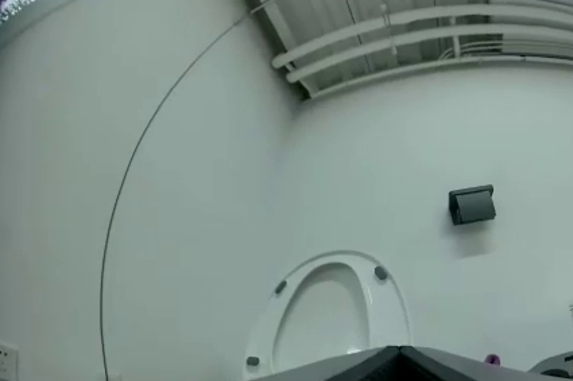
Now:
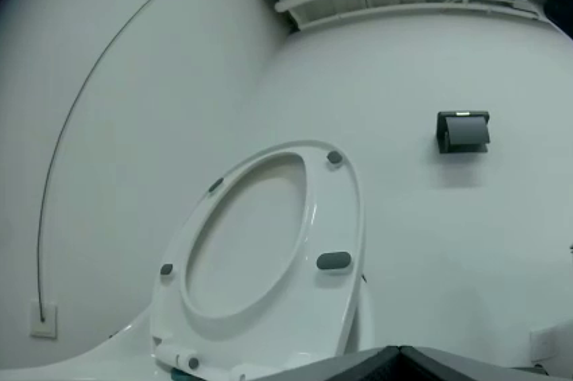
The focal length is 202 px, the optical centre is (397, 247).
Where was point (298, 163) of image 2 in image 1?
[349, 272]
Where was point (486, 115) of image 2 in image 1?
[490, 188]
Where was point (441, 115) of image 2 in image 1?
[451, 194]
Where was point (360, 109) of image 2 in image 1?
[380, 186]
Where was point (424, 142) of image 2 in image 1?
[438, 215]
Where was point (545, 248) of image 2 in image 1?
[552, 300]
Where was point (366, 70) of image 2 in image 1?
[379, 144]
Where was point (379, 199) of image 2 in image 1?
[406, 273]
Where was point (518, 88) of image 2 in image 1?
[516, 145]
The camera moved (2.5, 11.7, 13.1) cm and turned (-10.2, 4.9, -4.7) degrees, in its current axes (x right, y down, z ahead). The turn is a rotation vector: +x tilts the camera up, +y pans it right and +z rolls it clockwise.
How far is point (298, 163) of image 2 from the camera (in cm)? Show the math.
In image 1: (349, 272)
Lens distortion: too large to triangulate
Depth by eye ~ 32.5 cm
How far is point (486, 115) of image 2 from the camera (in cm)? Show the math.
In image 1: (490, 188)
Lens distortion: too large to triangulate
Depth by eye ~ 58.8 cm
